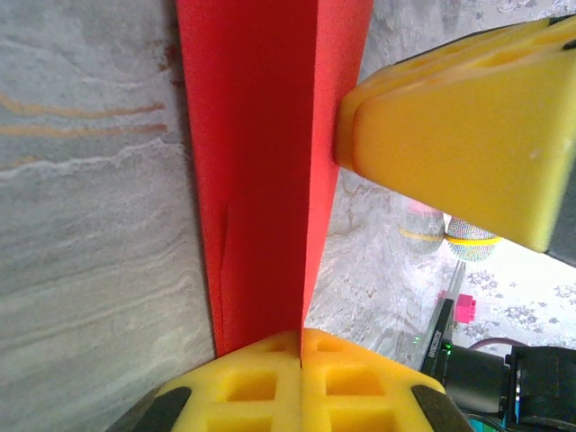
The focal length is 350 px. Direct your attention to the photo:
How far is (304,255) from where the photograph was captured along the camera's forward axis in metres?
0.08

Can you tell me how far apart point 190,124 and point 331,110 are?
30 mm

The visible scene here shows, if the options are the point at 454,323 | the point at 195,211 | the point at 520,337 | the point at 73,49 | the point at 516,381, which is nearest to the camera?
the point at 73,49

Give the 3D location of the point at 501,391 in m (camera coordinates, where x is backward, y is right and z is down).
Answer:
(-0.327, 0.196, 0.164)

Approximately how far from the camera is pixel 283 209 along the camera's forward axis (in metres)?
0.07

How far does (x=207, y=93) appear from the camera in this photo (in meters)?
0.06

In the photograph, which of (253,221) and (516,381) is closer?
(253,221)

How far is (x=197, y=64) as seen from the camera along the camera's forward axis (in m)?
0.06

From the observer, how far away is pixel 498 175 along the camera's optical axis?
0.204 ft

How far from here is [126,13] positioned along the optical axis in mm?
54

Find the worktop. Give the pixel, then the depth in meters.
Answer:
(81,225), 0.052 meters

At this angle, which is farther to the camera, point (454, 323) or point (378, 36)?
point (454, 323)

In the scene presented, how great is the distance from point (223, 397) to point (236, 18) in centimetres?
7.0

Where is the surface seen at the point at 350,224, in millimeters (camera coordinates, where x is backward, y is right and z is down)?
(-142, 23, 3)

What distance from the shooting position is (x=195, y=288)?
2.88 inches

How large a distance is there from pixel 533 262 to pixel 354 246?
0.57 m

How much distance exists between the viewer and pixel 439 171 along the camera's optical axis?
0.07 m

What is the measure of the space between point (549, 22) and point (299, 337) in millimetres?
94
